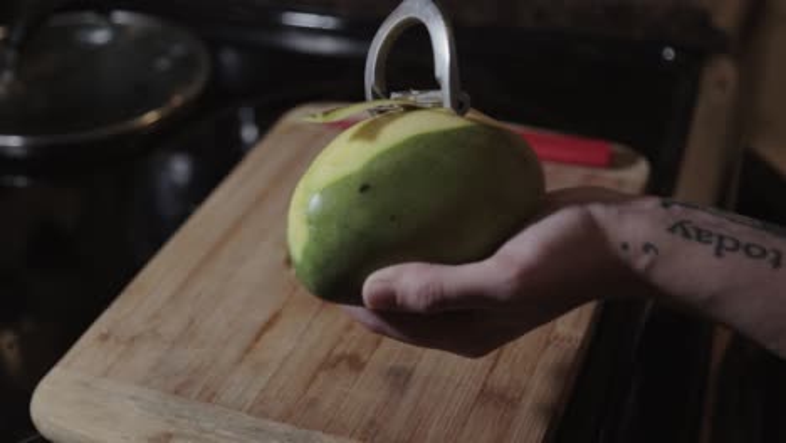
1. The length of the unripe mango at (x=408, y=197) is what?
125 millimetres
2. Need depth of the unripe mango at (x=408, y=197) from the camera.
619 millimetres
